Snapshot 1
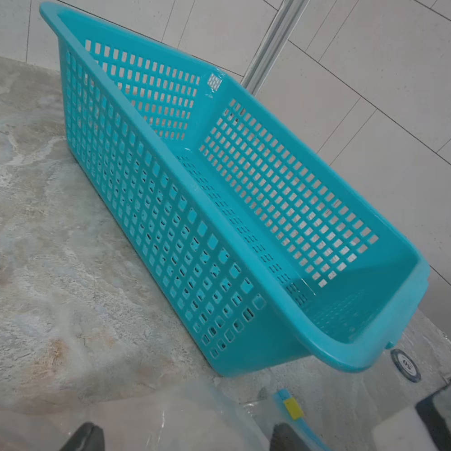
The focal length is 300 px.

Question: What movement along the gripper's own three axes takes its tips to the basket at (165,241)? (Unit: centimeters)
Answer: Left 1.5 centimetres / up 0.5 centimetres / forward 13.3 centimetres.

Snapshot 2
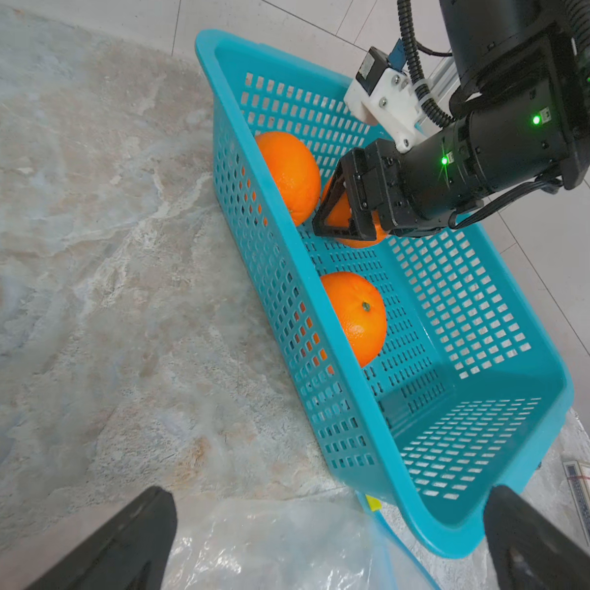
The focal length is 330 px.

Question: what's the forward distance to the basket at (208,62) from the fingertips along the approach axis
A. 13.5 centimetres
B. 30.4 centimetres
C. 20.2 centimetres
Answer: C

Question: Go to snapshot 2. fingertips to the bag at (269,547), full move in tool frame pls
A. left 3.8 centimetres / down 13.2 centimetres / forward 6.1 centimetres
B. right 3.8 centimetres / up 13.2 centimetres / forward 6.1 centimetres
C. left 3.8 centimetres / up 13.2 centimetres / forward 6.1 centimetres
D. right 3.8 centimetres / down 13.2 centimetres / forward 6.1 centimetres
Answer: A

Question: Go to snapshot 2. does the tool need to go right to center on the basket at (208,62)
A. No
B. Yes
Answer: A

